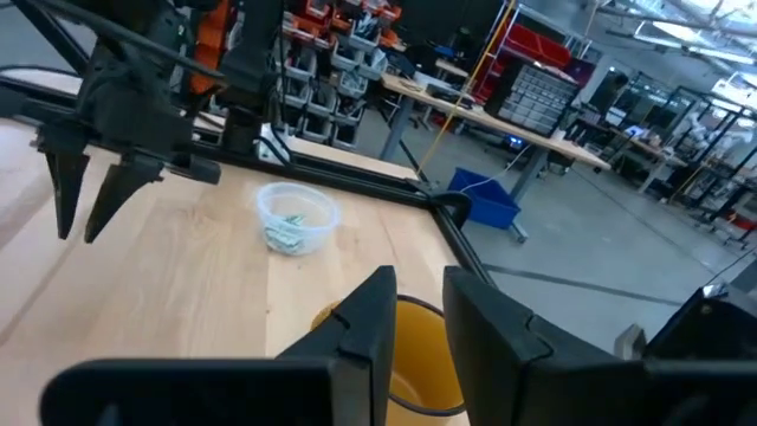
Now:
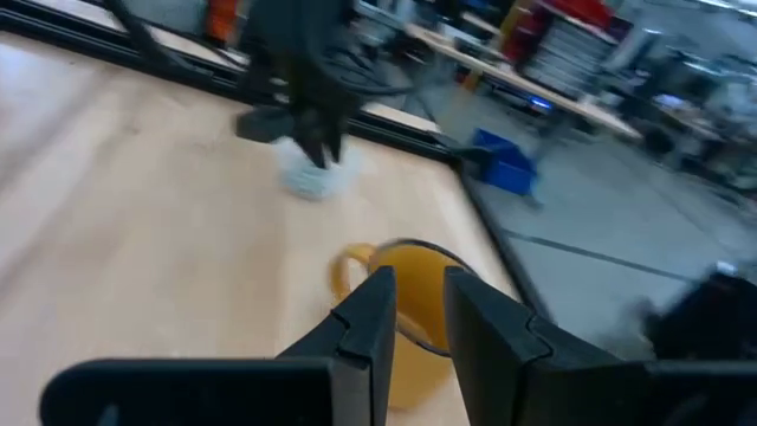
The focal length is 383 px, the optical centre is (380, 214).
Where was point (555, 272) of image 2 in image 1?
[545, 305]
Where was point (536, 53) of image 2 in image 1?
[507, 96]
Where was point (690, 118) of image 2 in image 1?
[659, 147]
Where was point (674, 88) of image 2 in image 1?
[641, 120]
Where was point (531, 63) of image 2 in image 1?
[503, 104]
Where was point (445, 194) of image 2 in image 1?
[425, 240]
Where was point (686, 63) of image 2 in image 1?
[649, 97]
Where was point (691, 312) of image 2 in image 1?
[681, 338]
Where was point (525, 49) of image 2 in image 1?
[495, 90]
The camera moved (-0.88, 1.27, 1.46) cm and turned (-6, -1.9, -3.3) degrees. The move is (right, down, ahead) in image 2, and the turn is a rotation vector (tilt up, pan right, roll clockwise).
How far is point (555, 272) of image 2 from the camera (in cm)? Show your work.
Match in image 1: (545, 305)
Lens distortion: small
Corrected for the turn = (545, 305) rotated by (6, 1.9, 3.3) degrees = (552, 274)
Parallax in x = 552 - 555 = -3 px, too small to triangulate
Depth by eye ≈ 231.3 cm
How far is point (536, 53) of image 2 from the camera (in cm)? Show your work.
Match in image 1: (507, 96)
Lens distortion: small
Corrected for the turn = (507, 96) rotated by (6, 1.9, 3.3) degrees = (535, 57)
Parallax in y = 57 - 53 = 4 px, too small to triangulate
Depth by eye ≈ 234.4 cm
